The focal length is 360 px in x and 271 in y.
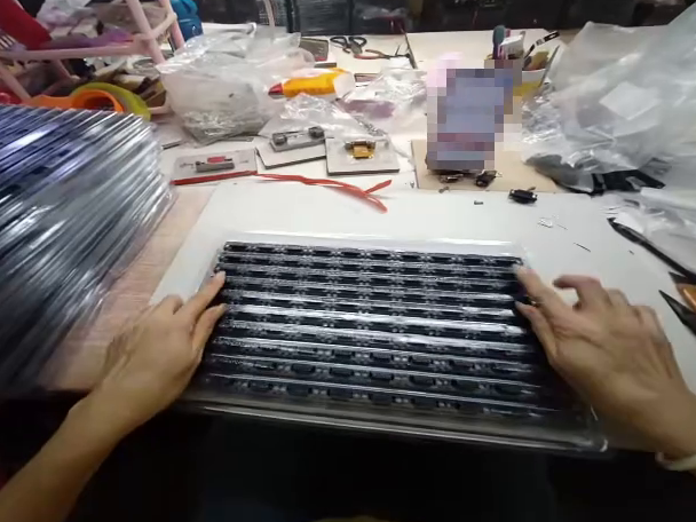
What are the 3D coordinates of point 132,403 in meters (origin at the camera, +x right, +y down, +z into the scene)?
(-0.146, 0.123, 0.258)

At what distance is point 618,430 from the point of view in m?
0.283

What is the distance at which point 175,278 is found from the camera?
366 millimetres

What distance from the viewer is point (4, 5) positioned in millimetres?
361

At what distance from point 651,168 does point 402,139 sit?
337 mm

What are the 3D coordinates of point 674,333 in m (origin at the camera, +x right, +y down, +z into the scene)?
(0.287, 0.078, 0.374)

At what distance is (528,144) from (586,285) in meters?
0.349

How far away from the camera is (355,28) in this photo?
196.8 cm

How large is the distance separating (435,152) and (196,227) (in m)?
0.341

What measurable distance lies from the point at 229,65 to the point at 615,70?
572 mm

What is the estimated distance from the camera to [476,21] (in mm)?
1984

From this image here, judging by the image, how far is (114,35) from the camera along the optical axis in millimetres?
411

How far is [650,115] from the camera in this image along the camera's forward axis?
458 mm

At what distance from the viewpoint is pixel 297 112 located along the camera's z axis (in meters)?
0.542

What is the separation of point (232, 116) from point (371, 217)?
362mm

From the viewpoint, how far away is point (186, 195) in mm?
469

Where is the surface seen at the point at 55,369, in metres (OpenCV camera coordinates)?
(-0.268, 0.129, 0.335)
